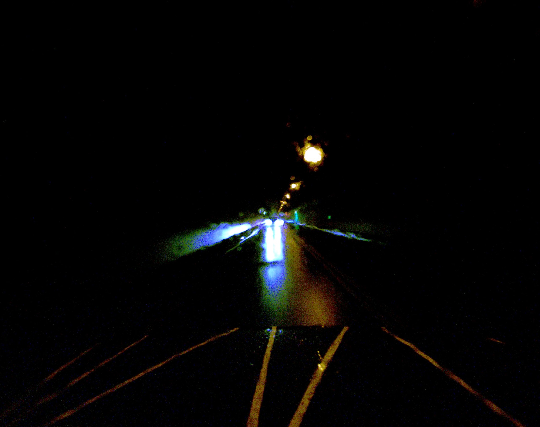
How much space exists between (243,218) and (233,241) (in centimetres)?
1000

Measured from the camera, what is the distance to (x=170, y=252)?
277 inches

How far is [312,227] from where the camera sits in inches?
1165

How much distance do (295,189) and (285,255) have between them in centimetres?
1766

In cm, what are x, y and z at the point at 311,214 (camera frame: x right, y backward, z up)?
(794, -4047, -23)

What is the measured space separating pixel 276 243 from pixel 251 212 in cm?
1911

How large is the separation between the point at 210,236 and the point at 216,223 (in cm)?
171

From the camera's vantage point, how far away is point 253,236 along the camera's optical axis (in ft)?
60.2

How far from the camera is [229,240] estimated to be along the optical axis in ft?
47.0

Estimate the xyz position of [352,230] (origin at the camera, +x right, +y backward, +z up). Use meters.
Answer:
(7.23, -18.44, -1.47)

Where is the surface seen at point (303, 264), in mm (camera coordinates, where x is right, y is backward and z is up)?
(1183, -7331, -1774)

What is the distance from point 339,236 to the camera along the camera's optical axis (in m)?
16.6

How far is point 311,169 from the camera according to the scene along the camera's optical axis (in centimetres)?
1512

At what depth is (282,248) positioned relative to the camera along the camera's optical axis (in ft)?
36.0

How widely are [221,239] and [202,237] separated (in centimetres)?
325

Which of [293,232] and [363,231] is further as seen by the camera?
[293,232]

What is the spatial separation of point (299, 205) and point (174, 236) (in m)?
50.2

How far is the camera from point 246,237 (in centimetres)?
1635

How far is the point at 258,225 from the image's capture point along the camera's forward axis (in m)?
39.8
